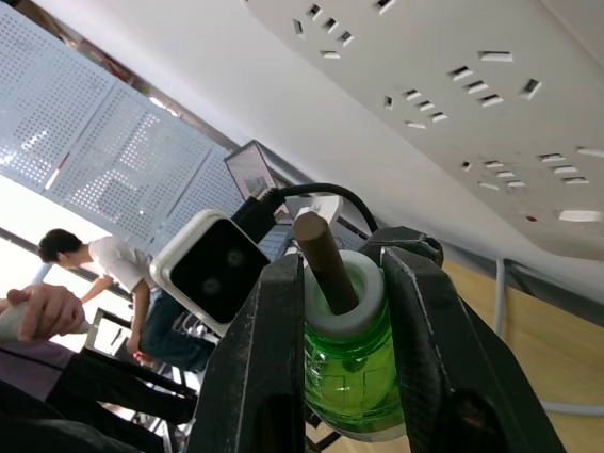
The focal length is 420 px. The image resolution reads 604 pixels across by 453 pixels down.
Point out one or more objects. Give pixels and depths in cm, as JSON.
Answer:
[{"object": "brown wick", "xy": [327, 259], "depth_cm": 8.3}]

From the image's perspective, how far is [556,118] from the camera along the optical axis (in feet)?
0.35

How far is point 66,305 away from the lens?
0.57 m

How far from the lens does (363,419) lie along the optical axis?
0.327 ft

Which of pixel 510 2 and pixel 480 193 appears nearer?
pixel 510 2

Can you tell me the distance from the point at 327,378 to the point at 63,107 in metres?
1.36

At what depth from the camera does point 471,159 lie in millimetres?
155

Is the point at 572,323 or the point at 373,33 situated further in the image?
the point at 572,323

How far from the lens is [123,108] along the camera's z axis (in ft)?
4.14

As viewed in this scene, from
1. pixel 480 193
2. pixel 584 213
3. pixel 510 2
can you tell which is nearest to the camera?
pixel 510 2

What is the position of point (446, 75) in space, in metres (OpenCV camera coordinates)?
(0.042, -0.044, 0.117)

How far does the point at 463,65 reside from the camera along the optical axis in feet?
0.36

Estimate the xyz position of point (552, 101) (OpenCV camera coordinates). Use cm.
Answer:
(6.4, -3.2, 10.3)

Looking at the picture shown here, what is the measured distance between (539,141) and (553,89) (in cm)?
2.5

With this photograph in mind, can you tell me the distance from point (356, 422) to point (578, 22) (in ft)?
0.33

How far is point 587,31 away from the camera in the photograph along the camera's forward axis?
0.08 meters

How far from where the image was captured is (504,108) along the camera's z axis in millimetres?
116

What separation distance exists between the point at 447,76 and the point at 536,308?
1.063 ft
